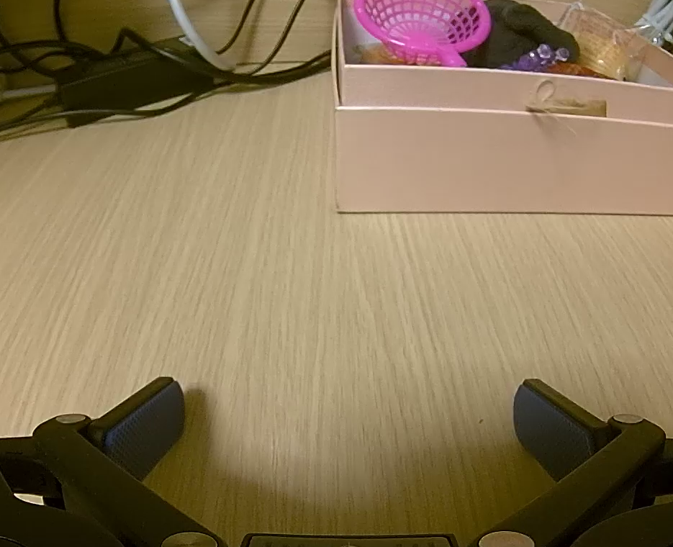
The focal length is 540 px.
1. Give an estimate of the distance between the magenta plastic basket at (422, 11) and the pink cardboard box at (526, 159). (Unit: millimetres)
141mm
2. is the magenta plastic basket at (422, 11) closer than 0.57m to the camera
yes
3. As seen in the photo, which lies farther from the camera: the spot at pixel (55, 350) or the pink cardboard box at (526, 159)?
the pink cardboard box at (526, 159)
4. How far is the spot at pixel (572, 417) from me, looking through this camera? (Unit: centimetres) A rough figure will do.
10cm
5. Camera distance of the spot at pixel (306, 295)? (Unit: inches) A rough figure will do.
8in
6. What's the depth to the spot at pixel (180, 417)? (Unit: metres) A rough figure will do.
0.14m
